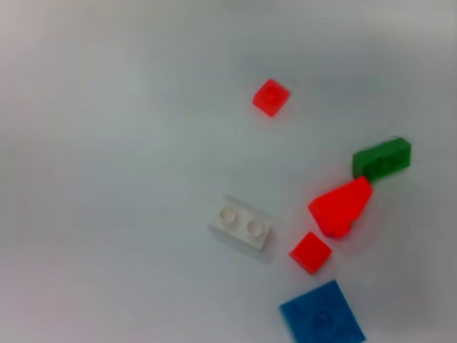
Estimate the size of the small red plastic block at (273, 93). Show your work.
Real size ≈ 1.9 cm
Edges: (261, 109), (280, 85)
Apparent size = sqrt((280 - 261)^2 + (109 - 85)^2) = 31 px
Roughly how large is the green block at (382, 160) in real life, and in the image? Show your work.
Real size ≈ 3.5 cm
Edges: (353, 171), (410, 150)
Apparent size = sqrt((410 - 353)^2 + (171 - 150)^2) = 61 px
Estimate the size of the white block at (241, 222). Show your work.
Real size ≈ 2.9 cm
Edges: (218, 211), (267, 235)
Apparent size = sqrt((267 - 218)^2 + (235 - 211)^2) = 55 px
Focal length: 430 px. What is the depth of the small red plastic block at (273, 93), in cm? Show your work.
Distance = focal length * real size / apparent size = 430 * 1.9 / 31 = 26.4 cm
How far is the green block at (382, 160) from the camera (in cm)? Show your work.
Distance = focal length * real size / apparent size = 430 * 3.5 / 61 = 24.7 cm
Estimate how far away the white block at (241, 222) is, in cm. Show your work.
Distance = focal length * real size / apparent size = 430 * 2.9 / 55 = 22.7 cm
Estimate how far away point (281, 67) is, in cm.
27.3
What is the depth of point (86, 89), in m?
0.259
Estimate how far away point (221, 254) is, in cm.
23.2
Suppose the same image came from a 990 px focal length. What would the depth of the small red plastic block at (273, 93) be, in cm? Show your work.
Distance = focal length * real size / apparent size = 990 * 1.9 / 31 = 60.7 cm
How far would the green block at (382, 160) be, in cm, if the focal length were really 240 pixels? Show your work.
Distance = focal length * real size / apparent size = 240 * 3.5 / 61 = 13.8 cm
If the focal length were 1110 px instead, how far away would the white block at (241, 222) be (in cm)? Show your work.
Distance = focal length * real size / apparent size = 1110 * 2.9 / 55 = 58.5 cm
